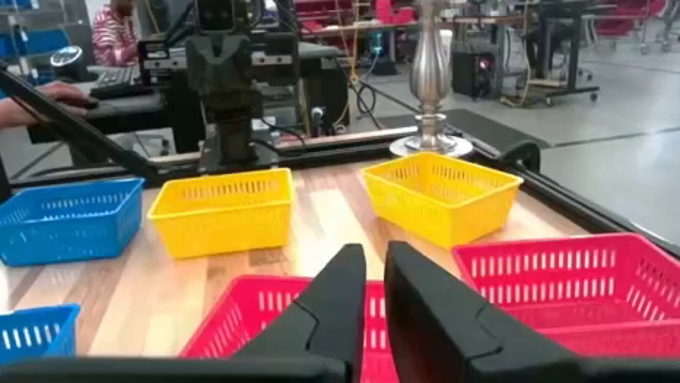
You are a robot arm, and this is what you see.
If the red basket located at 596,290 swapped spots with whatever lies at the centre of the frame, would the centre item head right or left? right
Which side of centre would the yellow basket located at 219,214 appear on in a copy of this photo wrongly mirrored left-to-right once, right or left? right
